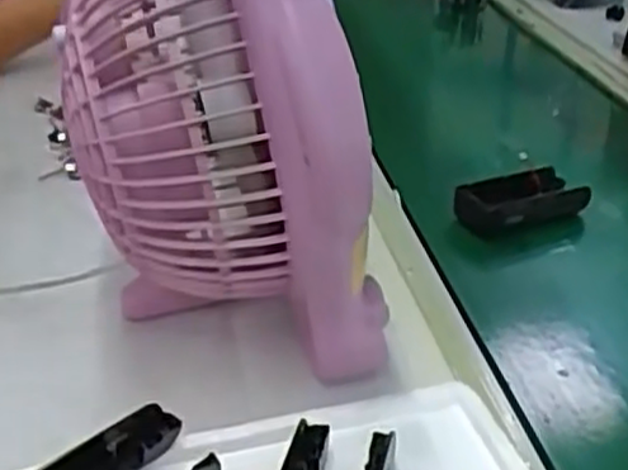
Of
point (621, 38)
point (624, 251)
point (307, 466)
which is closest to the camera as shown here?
point (307, 466)

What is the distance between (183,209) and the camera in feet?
1.364

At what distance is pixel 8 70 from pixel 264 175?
54.5 centimetres

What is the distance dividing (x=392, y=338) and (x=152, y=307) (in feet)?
0.466

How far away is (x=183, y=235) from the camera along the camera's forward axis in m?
0.427

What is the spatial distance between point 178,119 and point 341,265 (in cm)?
11.1

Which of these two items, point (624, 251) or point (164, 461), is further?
point (624, 251)

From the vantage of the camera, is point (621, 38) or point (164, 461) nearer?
point (164, 461)

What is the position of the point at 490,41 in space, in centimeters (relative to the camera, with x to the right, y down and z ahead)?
(28.3, -31.2, 140.7)

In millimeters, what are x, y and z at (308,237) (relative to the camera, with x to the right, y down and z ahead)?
(-2, 1, 434)

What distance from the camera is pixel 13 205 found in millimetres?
653

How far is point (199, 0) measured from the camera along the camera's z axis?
1.387 ft

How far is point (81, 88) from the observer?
0.419 meters

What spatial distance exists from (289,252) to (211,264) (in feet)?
0.136

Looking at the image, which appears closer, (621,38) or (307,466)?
(307,466)

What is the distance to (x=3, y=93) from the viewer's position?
83.0cm

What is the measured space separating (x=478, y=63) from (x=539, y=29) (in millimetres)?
260

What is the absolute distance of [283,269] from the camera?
45.8 centimetres

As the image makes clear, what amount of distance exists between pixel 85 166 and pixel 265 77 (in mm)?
96

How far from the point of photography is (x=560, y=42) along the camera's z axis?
1.181 meters

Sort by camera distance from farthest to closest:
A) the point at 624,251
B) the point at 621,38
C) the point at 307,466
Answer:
the point at 621,38 → the point at 624,251 → the point at 307,466

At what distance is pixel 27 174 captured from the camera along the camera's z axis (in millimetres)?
687

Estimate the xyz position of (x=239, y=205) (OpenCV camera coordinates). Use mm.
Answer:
(-34, -14, 415)
